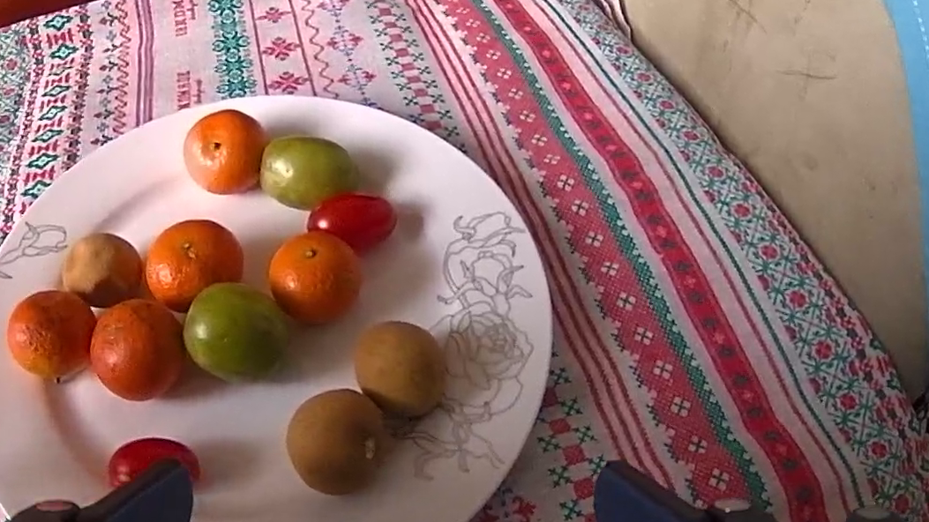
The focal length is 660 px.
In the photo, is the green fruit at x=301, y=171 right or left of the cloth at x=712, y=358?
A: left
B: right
A
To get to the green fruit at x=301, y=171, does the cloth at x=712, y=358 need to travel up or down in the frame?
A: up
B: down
A
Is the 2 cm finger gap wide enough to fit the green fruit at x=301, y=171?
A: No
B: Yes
A
